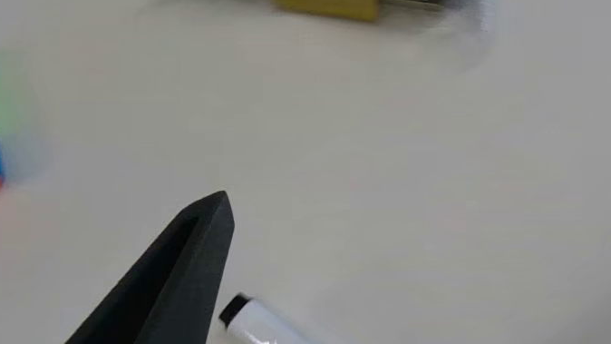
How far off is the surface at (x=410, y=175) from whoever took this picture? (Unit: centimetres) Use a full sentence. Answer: The distance between the lens and the surface at (x=410, y=175) is 21.3 centimetres.
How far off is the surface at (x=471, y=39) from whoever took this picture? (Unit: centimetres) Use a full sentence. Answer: The distance between the lens and the surface at (x=471, y=39) is 22.9 centimetres.
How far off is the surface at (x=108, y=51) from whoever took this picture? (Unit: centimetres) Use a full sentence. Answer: The distance between the lens and the surface at (x=108, y=51) is 25.8 centimetres.
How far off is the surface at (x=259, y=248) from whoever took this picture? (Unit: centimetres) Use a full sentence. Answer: The distance between the lens and the surface at (x=259, y=248) is 21.5 centimetres.
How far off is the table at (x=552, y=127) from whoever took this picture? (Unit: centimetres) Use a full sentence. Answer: The distance between the lens and the table at (x=552, y=127) is 20.9 centimetres.
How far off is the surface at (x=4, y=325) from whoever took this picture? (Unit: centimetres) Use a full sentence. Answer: The distance between the lens and the surface at (x=4, y=325) is 22.3 centimetres.
